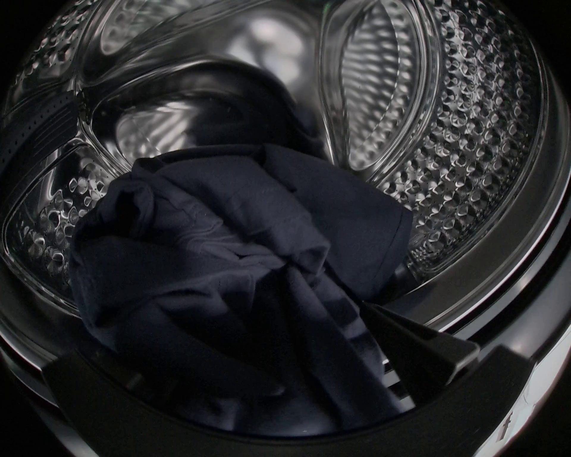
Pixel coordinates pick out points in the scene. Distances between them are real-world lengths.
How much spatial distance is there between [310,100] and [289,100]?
0.02 m

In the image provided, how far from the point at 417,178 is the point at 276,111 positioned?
8.87 inches

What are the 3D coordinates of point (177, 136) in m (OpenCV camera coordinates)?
(-0.129, -0.109, 0.144)

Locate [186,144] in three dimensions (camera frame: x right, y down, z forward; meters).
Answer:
(-0.120, -0.102, 0.155)

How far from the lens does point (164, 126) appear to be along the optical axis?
0.424 ft

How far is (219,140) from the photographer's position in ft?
0.50

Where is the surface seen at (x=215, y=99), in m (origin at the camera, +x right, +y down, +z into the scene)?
(-0.067, -0.125, 0.115)

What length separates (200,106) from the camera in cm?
11.9

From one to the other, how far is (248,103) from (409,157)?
9.79 inches

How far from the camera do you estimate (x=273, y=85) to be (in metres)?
0.11

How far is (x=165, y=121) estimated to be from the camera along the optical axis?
12.5 cm

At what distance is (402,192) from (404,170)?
1.49 inches

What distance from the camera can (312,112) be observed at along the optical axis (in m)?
0.13

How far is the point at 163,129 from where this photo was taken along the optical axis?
0.13 m

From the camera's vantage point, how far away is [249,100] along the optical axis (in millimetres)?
119

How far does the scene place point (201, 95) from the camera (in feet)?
0.36

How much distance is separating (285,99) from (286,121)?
2.3 centimetres

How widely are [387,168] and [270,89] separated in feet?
0.73
